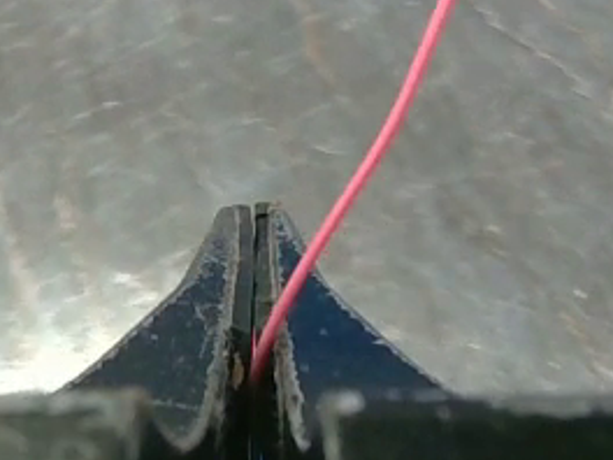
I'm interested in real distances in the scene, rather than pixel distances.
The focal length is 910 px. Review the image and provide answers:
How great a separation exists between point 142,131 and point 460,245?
0.455 ft

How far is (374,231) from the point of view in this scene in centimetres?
36.1

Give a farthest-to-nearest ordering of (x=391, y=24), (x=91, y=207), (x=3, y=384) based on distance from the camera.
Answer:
(x=391, y=24) > (x=91, y=207) > (x=3, y=384)

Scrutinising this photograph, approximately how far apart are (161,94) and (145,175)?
38 millimetres

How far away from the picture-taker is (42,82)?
0.39 meters

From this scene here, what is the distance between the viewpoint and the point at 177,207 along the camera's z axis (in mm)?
367

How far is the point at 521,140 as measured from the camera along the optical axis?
372 mm

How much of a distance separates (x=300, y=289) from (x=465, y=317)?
0.25 metres

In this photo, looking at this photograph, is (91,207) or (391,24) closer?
(91,207)

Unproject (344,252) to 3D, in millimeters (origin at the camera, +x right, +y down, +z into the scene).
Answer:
(15, 8, 358)

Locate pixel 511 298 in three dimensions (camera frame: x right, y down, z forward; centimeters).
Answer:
(7.7, 2.5, 35.0)

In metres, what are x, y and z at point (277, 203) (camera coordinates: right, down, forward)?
(-0.012, -0.011, 0.366)

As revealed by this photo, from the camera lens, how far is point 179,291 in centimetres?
10.9

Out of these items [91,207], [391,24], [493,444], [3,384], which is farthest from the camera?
[391,24]

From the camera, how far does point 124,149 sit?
0.38 metres

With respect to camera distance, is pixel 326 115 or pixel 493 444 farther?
pixel 326 115

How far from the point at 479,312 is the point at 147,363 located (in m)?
0.27

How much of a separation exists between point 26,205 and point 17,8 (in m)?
0.10

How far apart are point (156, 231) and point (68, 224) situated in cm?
3.7

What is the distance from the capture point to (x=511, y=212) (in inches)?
14.23

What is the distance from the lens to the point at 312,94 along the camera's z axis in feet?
1.25

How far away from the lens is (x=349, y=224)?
36.2cm
